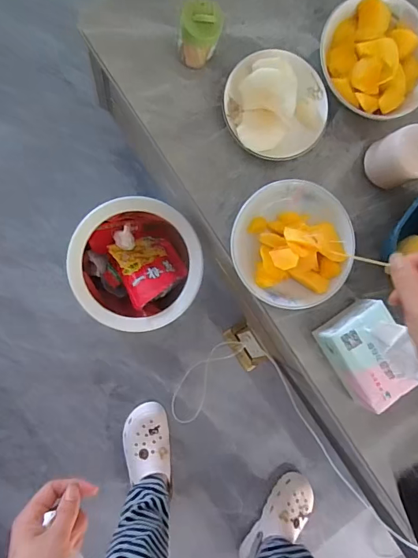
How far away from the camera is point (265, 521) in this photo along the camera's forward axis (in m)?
1.018

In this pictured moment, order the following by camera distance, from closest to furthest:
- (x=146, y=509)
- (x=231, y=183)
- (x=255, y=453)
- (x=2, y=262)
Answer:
(x=231, y=183)
(x=146, y=509)
(x=2, y=262)
(x=255, y=453)

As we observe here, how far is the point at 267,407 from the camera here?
3.540ft

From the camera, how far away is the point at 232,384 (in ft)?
3.497

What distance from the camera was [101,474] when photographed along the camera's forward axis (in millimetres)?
990

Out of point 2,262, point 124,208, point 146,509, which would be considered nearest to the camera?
point 124,208

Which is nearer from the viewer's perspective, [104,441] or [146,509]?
[146,509]

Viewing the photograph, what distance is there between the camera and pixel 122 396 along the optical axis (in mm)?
1021

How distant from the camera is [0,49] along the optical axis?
96.4cm

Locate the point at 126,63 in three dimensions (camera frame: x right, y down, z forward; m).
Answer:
(-0.114, -0.297, 0.578)

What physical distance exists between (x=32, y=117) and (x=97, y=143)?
0.163m

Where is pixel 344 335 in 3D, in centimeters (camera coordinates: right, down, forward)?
(18.4, 7.7, 56.7)

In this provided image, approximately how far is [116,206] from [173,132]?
0.172 meters

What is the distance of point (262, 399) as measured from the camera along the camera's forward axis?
107.4cm

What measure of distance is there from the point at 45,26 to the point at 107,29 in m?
0.514

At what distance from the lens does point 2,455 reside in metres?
0.991

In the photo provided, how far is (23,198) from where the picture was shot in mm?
1006

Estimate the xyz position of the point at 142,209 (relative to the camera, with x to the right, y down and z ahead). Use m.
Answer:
(-0.113, -0.119, 0.715)

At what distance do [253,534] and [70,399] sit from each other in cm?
55.2

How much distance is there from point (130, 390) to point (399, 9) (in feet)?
2.988

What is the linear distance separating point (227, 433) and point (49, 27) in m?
1.068

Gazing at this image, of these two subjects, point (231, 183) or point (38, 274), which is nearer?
point (231, 183)

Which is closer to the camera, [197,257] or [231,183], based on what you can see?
[231,183]
